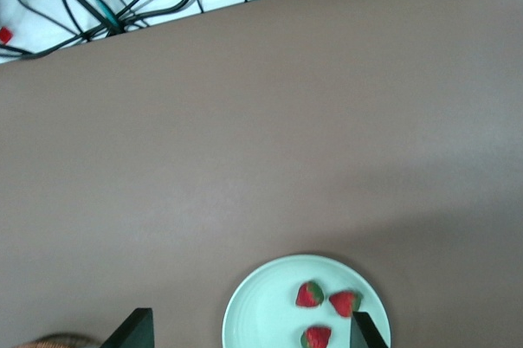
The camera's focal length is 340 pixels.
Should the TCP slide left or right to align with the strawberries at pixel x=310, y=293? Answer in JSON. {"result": "right"}
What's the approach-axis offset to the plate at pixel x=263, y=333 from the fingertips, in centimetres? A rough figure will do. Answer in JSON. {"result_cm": 25}
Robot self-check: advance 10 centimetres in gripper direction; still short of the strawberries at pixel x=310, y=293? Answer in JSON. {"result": true}
